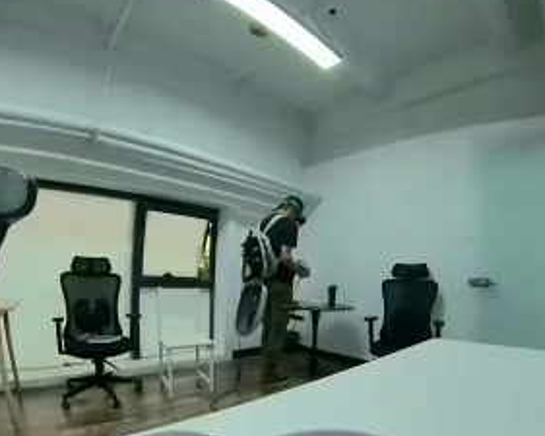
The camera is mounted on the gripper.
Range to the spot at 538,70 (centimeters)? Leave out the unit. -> 209.4
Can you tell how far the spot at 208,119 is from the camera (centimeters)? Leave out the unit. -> 349.9
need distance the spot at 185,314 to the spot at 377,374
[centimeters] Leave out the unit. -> 266.6
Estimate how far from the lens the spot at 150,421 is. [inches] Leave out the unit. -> 65.4
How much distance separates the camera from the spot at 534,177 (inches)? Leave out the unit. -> 76.4
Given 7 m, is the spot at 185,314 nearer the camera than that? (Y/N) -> Y
